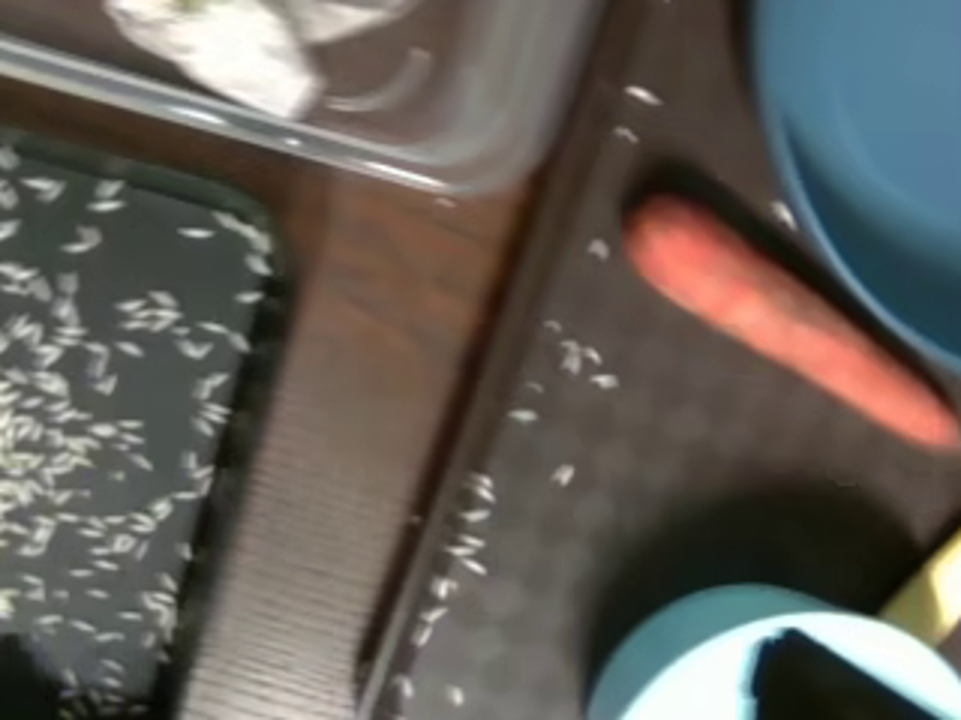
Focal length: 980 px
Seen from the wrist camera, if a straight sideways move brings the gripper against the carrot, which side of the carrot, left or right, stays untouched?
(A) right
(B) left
A

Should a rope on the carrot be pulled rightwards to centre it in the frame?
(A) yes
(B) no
B

